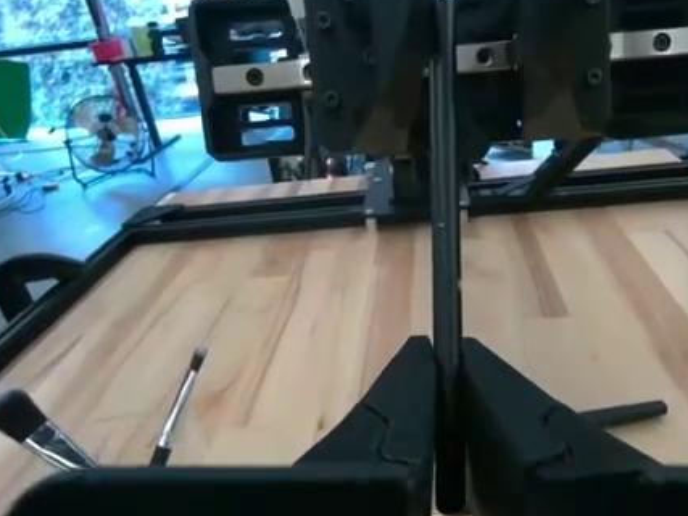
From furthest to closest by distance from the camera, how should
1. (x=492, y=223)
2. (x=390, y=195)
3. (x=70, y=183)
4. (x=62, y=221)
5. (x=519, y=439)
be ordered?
(x=70, y=183) > (x=62, y=221) > (x=390, y=195) > (x=492, y=223) > (x=519, y=439)

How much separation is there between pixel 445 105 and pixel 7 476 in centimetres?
41.0

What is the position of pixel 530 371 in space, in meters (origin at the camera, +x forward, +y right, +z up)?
(0.371, 0.138, -0.084)

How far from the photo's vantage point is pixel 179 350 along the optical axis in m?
0.478

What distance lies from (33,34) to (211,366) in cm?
462.8

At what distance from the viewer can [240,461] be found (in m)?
0.348

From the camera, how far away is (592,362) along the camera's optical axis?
1.204 feet

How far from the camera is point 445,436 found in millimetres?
91

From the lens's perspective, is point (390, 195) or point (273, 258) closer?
point (273, 258)

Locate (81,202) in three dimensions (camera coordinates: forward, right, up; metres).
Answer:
(3.884, -1.832, 0.388)

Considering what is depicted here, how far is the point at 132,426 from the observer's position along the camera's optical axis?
1.308 feet

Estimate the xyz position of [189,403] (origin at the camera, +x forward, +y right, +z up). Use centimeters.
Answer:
(41.2, -11.7, -11.2)

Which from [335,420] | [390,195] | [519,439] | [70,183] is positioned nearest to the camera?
[519,439]

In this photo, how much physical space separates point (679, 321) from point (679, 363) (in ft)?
0.172

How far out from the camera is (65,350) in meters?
0.512

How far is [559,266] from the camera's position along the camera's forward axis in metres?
0.490

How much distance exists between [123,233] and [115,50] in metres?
3.718

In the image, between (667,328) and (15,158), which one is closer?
(667,328)

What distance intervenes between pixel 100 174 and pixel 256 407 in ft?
14.088

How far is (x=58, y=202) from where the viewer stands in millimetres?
3976

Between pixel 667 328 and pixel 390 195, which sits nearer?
pixel 667 328

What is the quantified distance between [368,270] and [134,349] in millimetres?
234

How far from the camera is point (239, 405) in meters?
0.399
